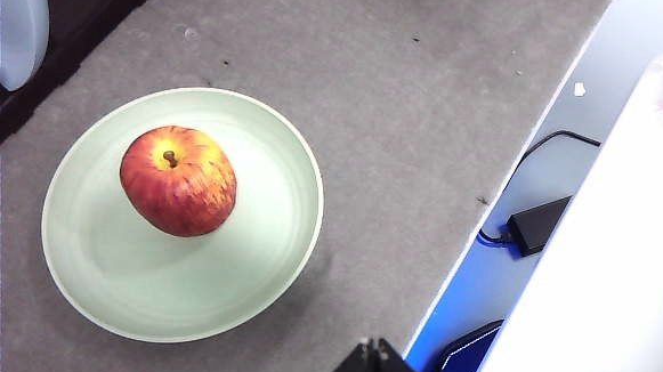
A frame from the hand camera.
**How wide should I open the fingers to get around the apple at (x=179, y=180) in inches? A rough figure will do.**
3 inches

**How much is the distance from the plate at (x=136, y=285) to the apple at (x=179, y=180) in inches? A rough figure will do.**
4 inches

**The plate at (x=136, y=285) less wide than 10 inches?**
yes

